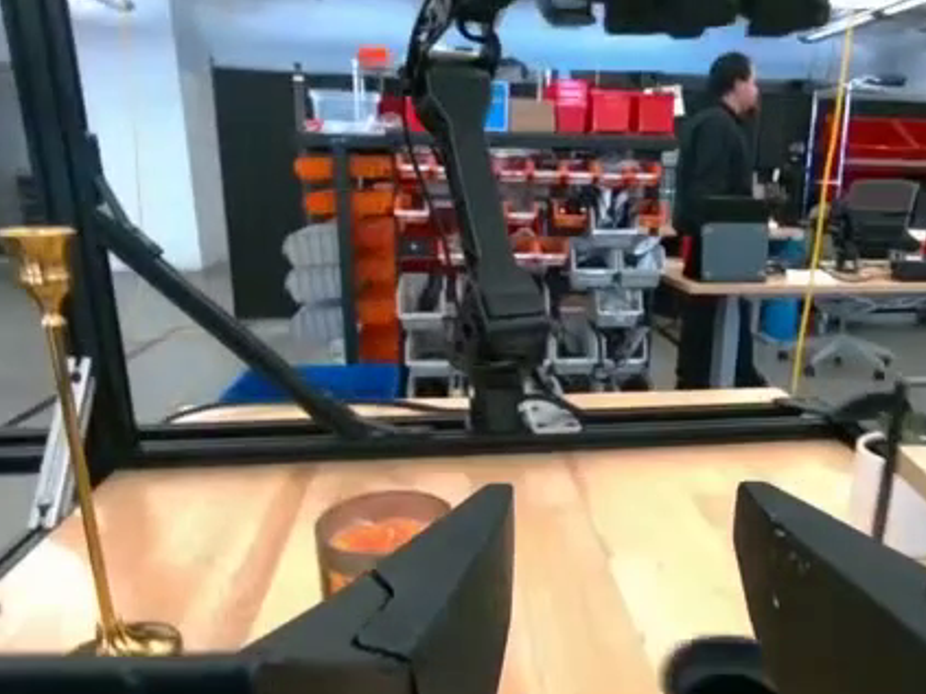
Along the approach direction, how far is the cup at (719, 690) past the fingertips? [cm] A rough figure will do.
3 cm
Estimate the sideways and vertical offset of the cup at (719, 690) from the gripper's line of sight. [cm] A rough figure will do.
Right by 3 cm and down by 6 cm
